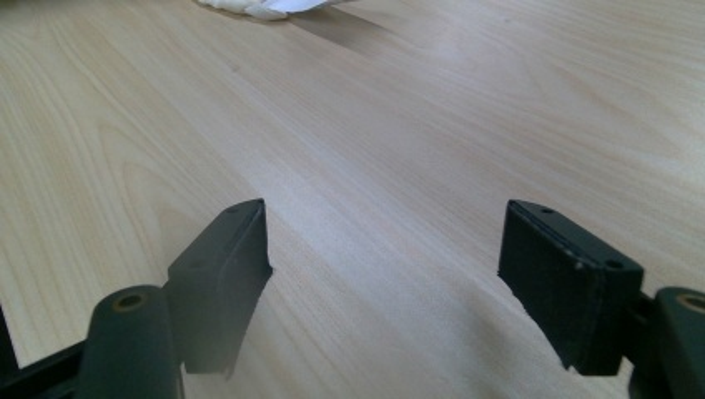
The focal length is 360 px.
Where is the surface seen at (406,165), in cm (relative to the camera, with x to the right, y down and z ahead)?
(2.5, -1.5, 16.0)

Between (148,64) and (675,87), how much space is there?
0.288 metres

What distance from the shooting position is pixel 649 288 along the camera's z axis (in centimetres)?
11.9

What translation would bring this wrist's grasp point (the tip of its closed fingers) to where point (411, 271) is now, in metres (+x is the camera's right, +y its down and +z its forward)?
(0.013, 0.018, 0.021)

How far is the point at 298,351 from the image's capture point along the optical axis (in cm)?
12.4

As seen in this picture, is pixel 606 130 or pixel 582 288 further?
pixel 606 130

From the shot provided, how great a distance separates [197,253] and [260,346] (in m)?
0.068

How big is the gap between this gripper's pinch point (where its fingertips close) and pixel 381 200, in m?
0.040

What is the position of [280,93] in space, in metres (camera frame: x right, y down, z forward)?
(-0.039, -0.058, 0.197)

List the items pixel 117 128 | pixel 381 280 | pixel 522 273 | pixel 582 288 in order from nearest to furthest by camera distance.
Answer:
pixel 582 288 → pixel 522 273 → pixel 381 280 → pixel 117 128

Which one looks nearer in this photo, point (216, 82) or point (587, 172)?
point (587, 172)

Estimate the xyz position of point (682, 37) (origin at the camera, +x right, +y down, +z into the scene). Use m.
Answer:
(0.165, -0.081, 0.179)

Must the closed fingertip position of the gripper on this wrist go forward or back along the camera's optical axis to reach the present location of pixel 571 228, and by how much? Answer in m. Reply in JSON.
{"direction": "back", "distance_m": 0.032}

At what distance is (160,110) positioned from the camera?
0.666 ft

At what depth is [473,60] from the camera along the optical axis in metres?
0.191

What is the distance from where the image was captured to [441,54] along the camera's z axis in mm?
197

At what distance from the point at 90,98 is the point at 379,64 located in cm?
17.6

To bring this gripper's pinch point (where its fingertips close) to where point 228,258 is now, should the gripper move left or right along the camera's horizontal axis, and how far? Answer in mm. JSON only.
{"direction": "left", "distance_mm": 33}

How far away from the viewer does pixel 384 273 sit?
0.134 m

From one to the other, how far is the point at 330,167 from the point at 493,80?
0.094 m

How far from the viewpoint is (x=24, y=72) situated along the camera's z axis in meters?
0.245

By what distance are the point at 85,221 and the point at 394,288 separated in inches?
5.73

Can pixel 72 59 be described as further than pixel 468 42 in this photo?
Yes

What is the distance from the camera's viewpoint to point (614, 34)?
7.39 inches

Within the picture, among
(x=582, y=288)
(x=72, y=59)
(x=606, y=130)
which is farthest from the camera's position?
(x=72, y=59)

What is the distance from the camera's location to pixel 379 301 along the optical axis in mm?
129

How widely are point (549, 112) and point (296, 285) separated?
13.6cm
